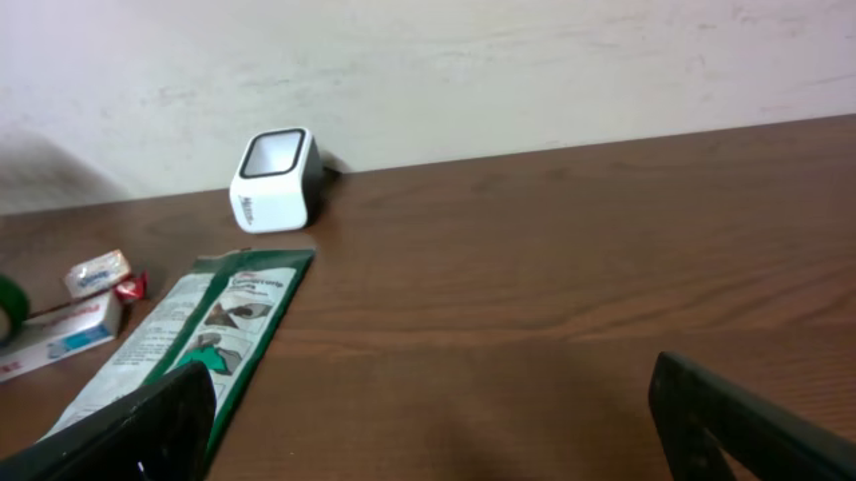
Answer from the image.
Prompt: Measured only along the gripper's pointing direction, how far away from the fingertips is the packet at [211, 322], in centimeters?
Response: 22.5

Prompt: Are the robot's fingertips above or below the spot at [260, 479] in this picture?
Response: above

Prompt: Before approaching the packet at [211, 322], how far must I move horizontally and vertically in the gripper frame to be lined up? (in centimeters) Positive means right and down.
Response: -17.8, 14.2

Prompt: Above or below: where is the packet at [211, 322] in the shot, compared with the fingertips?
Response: above

